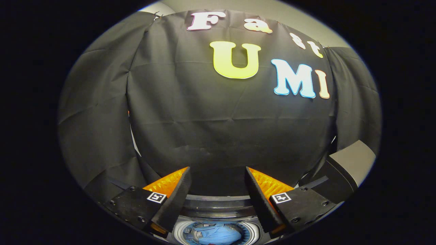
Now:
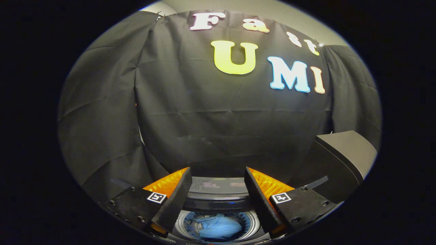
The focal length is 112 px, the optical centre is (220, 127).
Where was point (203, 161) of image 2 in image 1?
[201, 172]
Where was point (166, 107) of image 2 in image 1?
[161, 116]
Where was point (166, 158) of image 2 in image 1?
[163, 168]
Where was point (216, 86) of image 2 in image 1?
[215, 92]
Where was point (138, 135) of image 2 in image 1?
[132, 146]
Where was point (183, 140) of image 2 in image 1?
[180, 150]
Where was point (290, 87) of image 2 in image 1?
[295, 92]
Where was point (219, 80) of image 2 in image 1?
[219, 85]
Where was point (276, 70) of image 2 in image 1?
[280, 74]
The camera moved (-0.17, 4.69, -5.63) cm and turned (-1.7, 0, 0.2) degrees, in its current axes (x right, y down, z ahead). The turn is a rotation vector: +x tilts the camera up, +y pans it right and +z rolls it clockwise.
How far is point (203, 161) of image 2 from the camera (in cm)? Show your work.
Match in image 1: (201, 172)
Lens distortion: too large to triangulate
Estimated depth ≈ 77.4 cm
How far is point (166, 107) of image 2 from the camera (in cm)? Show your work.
Match in image 1: (161, 116)
Lens distortion: too large to triangulate
Estimated depth ≈ 58.7 cm
